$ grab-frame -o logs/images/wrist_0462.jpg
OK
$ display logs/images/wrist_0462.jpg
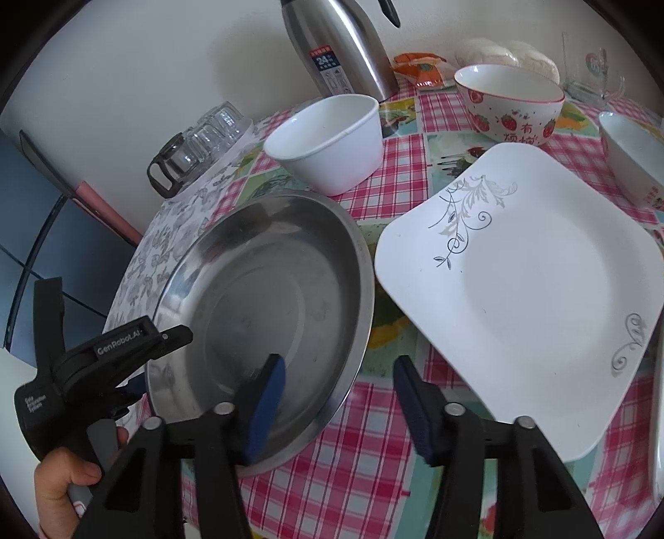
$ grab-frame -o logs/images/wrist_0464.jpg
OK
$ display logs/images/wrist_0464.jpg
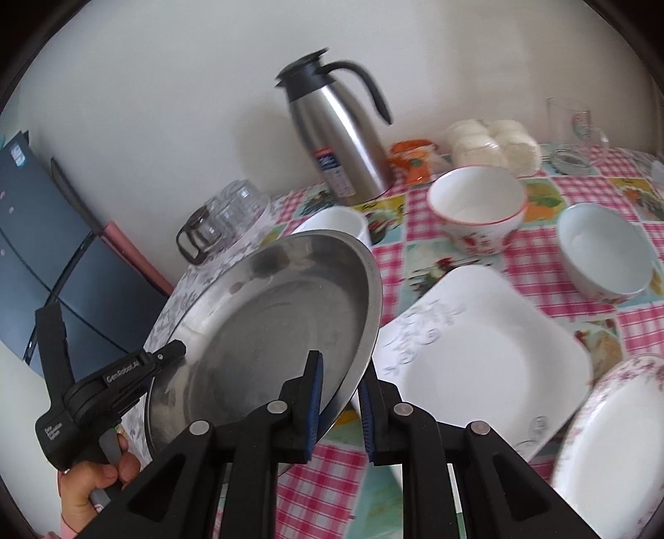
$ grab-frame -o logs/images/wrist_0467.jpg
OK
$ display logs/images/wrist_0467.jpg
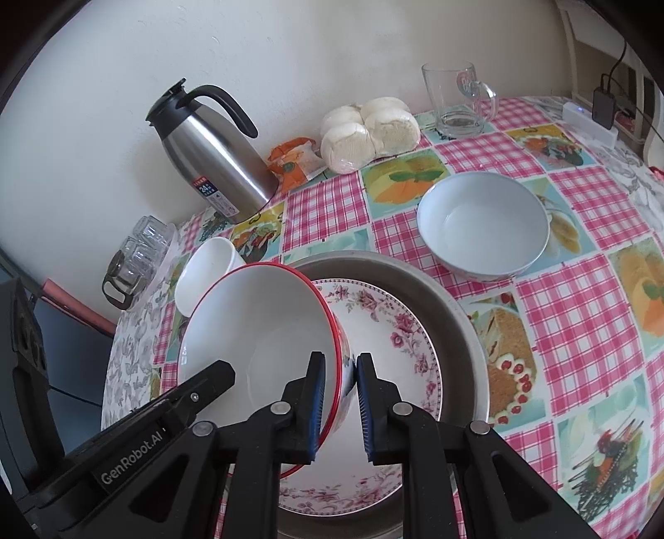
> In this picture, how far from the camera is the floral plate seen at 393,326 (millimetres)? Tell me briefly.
About 183 millimetres.
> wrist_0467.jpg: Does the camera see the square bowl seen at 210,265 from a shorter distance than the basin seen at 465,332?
No
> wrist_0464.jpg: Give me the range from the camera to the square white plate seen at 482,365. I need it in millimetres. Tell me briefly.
About 182 millimetres.
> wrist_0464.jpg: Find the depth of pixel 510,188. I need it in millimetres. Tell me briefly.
It's 221 millimetres away.
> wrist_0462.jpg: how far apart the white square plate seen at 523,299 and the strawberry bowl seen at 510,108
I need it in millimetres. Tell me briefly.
Around 156 millimetres.
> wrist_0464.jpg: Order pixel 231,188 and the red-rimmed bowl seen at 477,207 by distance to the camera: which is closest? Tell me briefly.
The red-rimmed bowl seen at 477,207 is in front.
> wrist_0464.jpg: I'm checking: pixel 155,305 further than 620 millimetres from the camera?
Yes
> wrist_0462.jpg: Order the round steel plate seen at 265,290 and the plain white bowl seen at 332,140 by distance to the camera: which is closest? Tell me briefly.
Closer: the plain white bowl
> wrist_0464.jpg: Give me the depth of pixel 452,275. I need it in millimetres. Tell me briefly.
It's about 219 millimetres away.
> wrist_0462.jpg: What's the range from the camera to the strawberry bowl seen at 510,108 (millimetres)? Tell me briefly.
Approximately 128 millimetres.
